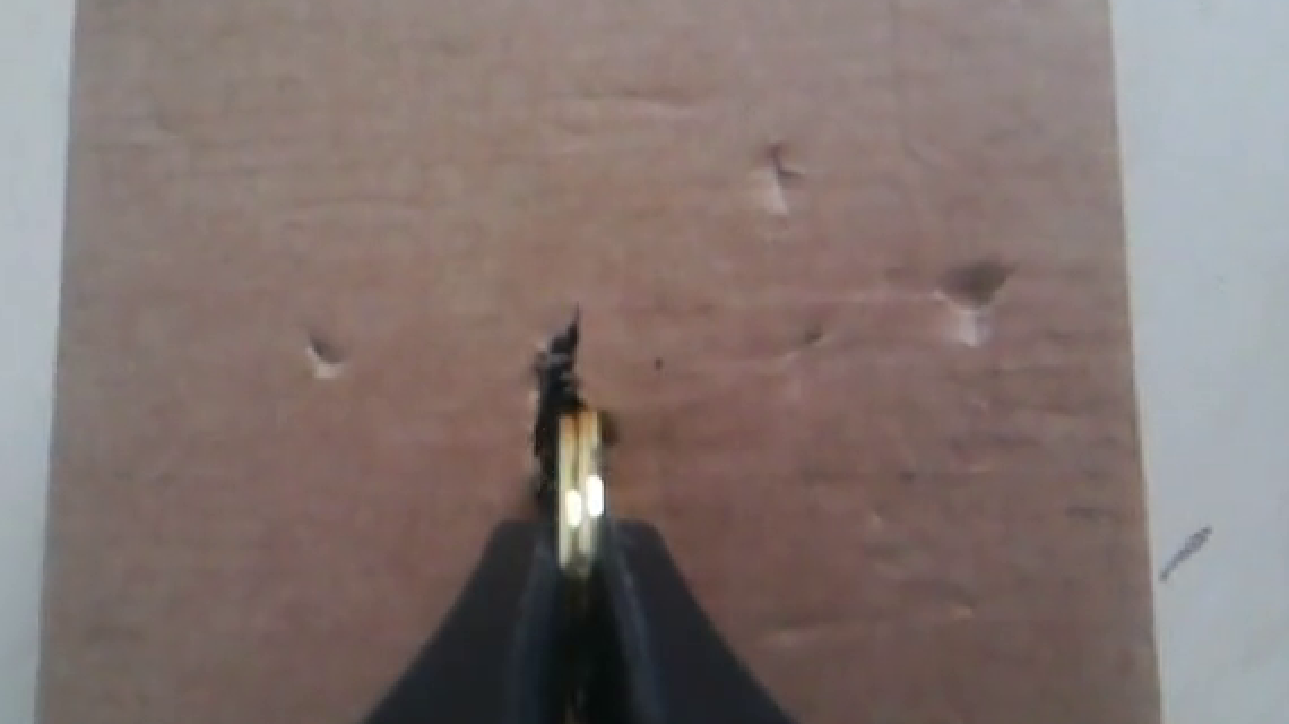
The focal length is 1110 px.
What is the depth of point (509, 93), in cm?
14.2
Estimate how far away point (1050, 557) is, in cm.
12.5
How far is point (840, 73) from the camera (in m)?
0.136
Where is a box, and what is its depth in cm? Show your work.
Location: (310, 152)
Edges: (59, 355), (1129, 355)
Span in pixels = 1129 - 59 = 1070 px
Actual span ~ 13.2 cm
Distance from the camera = focal length * actual span / span in pixels = 1110 * 13.2 / 1070 = 13.7 cm
